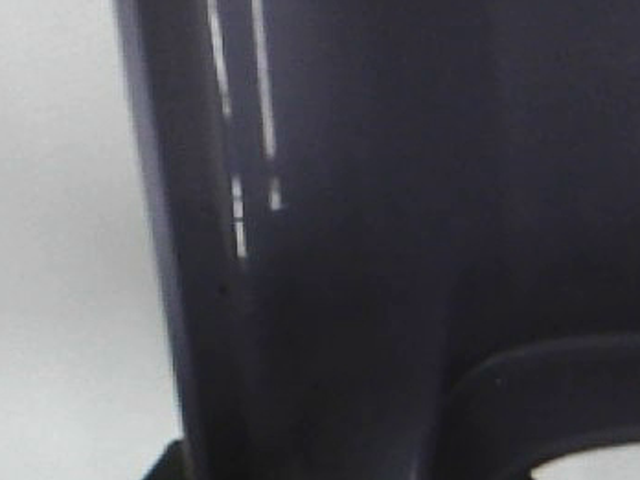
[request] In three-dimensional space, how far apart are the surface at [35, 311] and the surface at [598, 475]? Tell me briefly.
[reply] Best guess: 10.0 centimeters.
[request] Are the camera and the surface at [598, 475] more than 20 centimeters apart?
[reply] no
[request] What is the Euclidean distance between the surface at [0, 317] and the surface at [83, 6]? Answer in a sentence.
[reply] It comes to 5.5 centimeters.
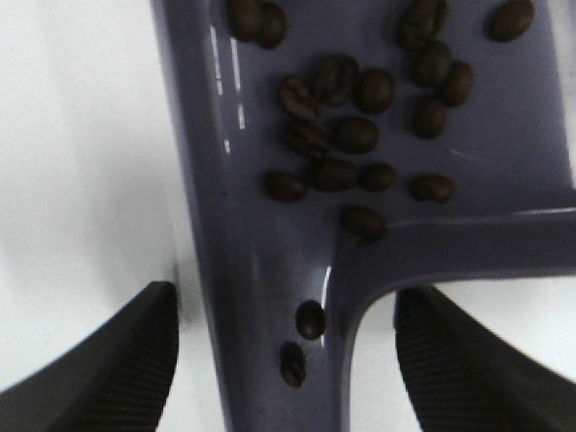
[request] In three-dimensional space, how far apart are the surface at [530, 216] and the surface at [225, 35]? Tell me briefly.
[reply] Best guess: 8.4 centimeters.
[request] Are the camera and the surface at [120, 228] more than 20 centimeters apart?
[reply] no
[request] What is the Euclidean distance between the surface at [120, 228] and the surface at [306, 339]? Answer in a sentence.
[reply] It comes to 5.8 centimeters.
